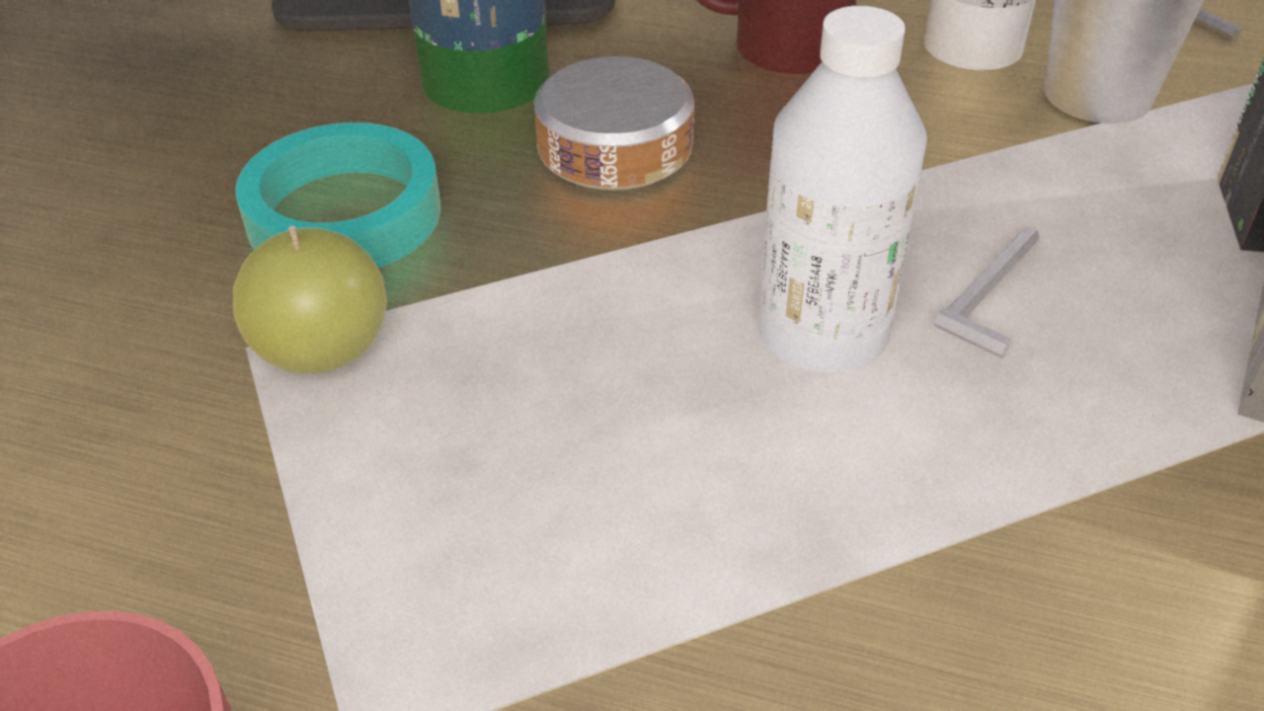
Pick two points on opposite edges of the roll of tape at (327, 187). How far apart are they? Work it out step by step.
Actual size ≈ 10.2 cm
Edges: (239, 175), (440, 204)
Size in pixels = √((440 - 239)² + (204 - 175)²) = 203 px
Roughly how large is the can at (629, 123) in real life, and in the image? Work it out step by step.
Actual size ≈ 8.2 cm
Edges: (535, 123), (692, 123)
Size in pixels = 692 - 535 = 157 px
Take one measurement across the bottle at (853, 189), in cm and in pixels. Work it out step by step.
Actual size ≈ 5.8 cm
Edges: (770, 175), (915, 201)
Size in pixels = √((915 - 770)² + (201 - 175)²) = 147 px
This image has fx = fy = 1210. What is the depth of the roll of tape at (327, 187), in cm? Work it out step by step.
Depth = focal length · actual size / size in pixels = 1210 · 10.2 / 203 = 60.8 cm
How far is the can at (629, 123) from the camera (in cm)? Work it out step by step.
Depth = focal length · actual size / size in pixels = 1210 · 8.2 / 157 = 63.2 cm
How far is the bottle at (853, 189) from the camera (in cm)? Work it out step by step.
Depth = focal length · actual size / size in pixels = 1210 · 5.8 / 147 = 47.7 cm
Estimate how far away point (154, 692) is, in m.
0.380
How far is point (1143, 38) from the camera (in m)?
0.631
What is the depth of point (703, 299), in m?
0.569
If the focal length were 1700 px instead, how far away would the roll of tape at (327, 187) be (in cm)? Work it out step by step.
Depth = focal length · actual size / size in pixels = 1700 · 10.2 / 203 = 85.4 cm
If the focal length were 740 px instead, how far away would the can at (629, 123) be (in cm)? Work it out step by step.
Depth = focal length · actual size / size in pixels = 740 · 8.2 / 157 = 38.6 cm
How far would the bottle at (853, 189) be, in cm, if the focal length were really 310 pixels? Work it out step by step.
Depth = focal length · actual size / size in pixels = 310 · 5.8 / 147 = 12.2 cm
